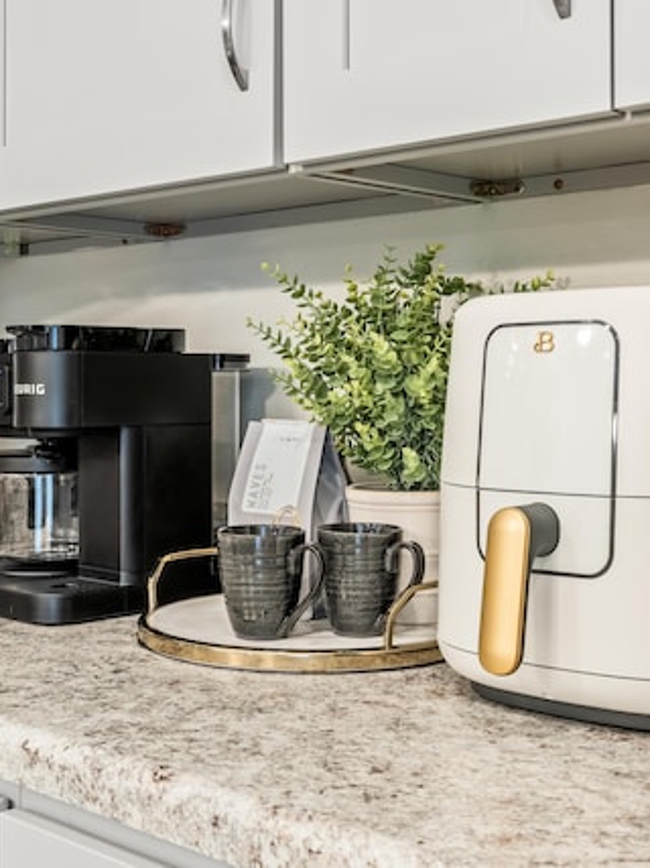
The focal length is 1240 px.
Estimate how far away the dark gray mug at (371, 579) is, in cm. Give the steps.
Opposite edges: (371, 522), (371, 636)
Actual span ≈ 11.2 cm
Span in the image = 636 − 522 = 114 px
Depth = focal length × actual span ÷ span in the image = 1240 × 11.2 ÷ 114 = 121.8 cm
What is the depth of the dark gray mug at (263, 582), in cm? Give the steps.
Opposite edges: (270, 525), (270, 640)
Actual span ≈ 11.0 cm
Span in the image = 640 − 525 = 115 px
Depth = focal length × actual span ÷ span in the image = 1240 × 11.0 ÷ 115 = 118.6 cm
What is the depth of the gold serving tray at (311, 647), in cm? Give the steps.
Opposite edges: (147, 591), (442, 660)
Actual span ≈ 29.0 cm
Span in the image = √((442 − 147)² + (660 − 591)²) = 303 px
Depth = focal length × actual span ÷ span in the image = 1240 × 29.0 ÷ 303 = 118.7 cm
